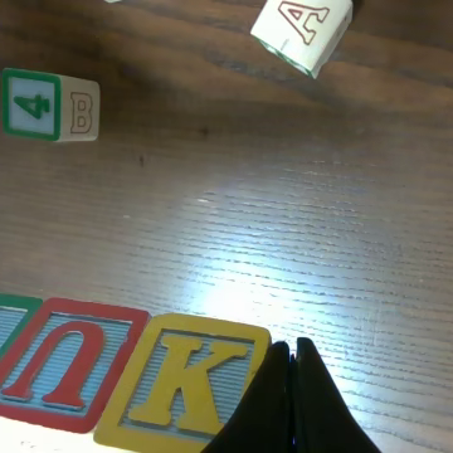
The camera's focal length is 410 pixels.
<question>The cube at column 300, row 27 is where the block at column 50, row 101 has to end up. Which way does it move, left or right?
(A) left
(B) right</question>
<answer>(B)</answer>
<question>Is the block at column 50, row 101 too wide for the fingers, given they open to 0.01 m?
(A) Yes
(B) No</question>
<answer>(A)</answer>
